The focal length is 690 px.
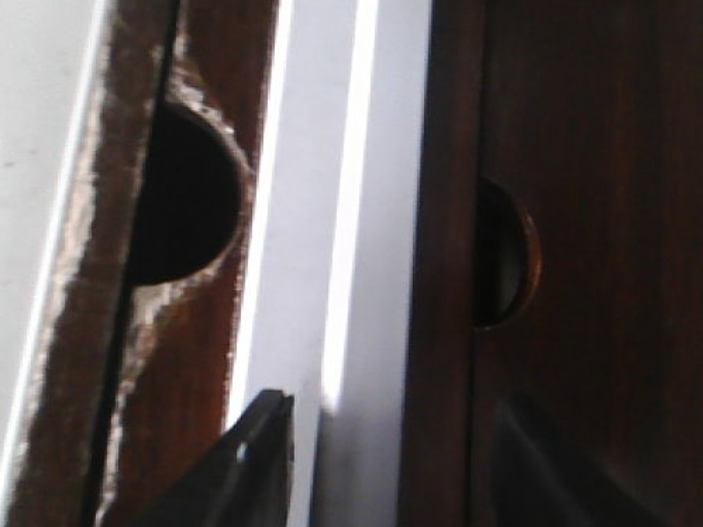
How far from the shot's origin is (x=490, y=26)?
0.192m

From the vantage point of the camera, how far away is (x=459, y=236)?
166mm

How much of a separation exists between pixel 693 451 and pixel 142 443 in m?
0.145

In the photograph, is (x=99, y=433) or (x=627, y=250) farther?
(x=627, y=250)

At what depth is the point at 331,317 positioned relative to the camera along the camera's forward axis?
13.0cm

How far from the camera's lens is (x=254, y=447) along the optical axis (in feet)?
0.303

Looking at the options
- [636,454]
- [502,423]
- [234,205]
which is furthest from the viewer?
[636,454]

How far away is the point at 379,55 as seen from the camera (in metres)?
0.142

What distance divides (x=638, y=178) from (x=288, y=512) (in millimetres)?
142

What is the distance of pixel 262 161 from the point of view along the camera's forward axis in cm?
14.8

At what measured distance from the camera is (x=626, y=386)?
0.606 feet

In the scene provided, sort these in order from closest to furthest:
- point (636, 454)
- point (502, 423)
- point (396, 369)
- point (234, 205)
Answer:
point (502, 423) < point (396, 369) < point (234, 205) < point (636, 454)

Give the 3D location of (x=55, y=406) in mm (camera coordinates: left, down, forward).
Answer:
(55, 27, 135)

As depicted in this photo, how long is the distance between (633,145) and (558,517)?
14.7 centimetres

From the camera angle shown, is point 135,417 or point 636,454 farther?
point 636,454

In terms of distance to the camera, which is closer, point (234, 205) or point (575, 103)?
point (234, 205)

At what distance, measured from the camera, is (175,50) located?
0.506 feet

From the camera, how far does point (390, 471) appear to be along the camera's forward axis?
0.414 ft

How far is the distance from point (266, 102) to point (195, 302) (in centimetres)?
4.7

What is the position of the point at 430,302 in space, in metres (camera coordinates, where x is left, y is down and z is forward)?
(-0.018, 0.009, 0.160)

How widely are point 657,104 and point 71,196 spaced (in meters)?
0.164

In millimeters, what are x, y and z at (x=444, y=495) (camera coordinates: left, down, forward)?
(-21, 52, 156)

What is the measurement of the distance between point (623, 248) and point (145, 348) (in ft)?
0.424
